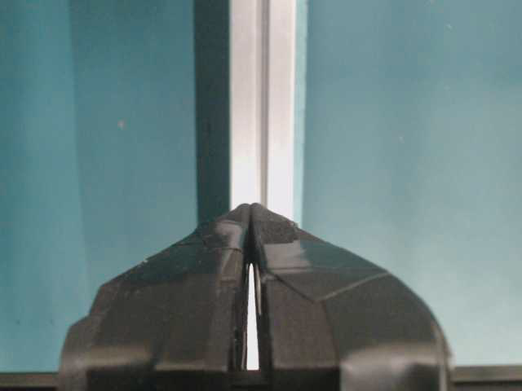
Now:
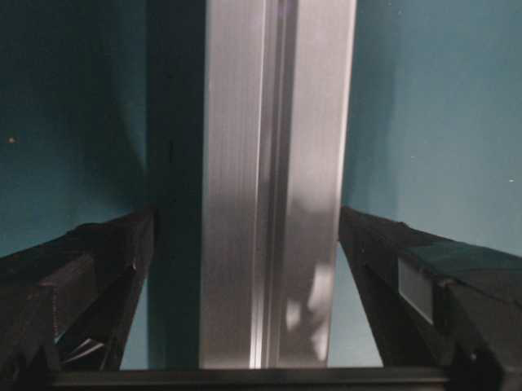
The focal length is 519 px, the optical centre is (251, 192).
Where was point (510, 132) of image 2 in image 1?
[399, 115]
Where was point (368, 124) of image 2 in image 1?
[318, 113]
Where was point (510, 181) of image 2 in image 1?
[401, 143]
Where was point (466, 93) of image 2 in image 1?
[372, 94]
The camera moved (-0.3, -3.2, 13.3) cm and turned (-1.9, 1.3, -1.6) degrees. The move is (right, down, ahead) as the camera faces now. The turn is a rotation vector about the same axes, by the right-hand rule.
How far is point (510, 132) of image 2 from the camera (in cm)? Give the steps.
Match in image 1: (399, 115)
Lens distortion: small
Corrected for the turn = (399, 115) rotated by (1.9, -1.3, 1.6) degrees = (389, 102)
Disparity in x = 389 - 510 = -121 px
Pixels from centre = 389 - 251 = 138 px
Depth = (focal length · move right - pixels from centre · move ahead) / disparity = (519 · (-0.3) - 138 · 13.3) / (-121) = (-155.7 - 1835.4) / (-121) = -1991.1 / (-121) = 16.5 cm
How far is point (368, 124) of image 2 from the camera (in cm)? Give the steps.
Match in image 1: (318, 113)
Lens distortion: small
Corrected for the turn = (318, 113) rotated by (1.9, -1.3, 1.6) degrees = (309, 97)
Disparity in x = 309 - 368 = -59 px
Pixels from centre = 309 - 251 = 58 px
Depth = (focal length · move right - pixels from centre · move ahead) / disparity = (519 · (-0.3) - 58 · 13.3) / (-59) = (-155.7 - 771.4) / (-59) = -927.1 / (-59) = 15.7 cm
